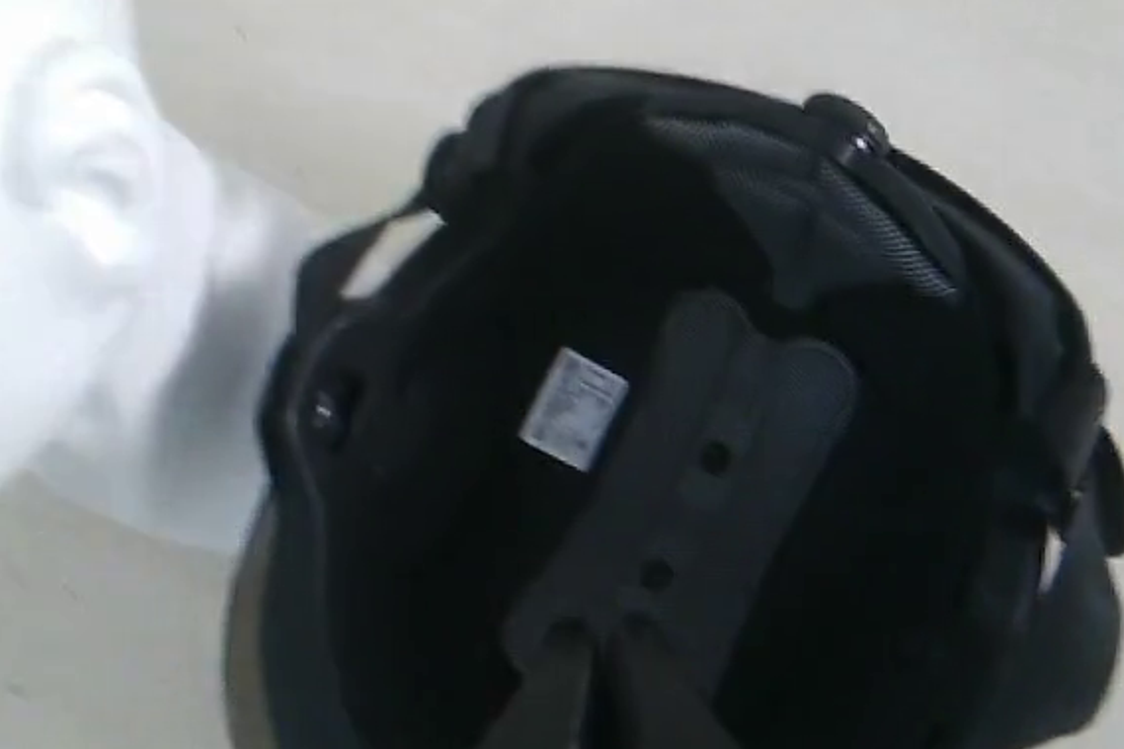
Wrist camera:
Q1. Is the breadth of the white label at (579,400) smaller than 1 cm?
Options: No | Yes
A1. No

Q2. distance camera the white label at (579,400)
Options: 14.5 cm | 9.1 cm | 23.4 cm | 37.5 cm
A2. 37.5 cm

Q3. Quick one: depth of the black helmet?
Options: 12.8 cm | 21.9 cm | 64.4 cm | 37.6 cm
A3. 37.6 cm

